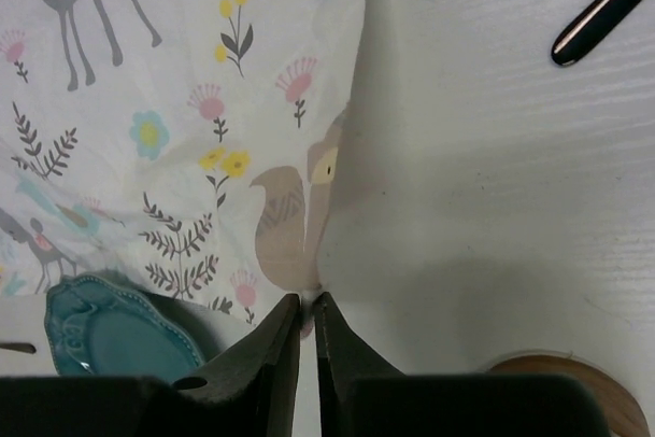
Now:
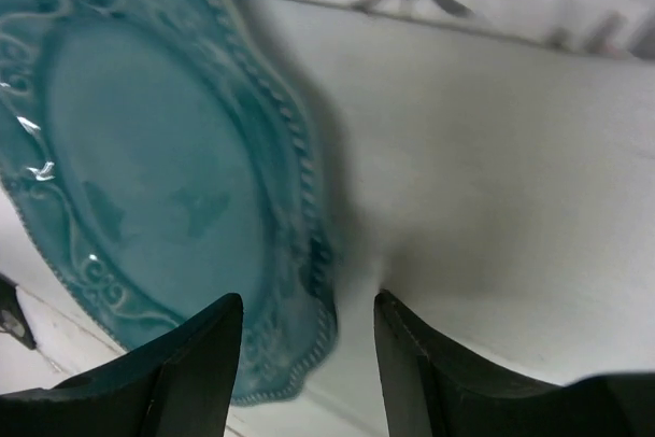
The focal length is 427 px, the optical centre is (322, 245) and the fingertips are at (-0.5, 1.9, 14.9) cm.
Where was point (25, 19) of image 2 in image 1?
[77, 316]
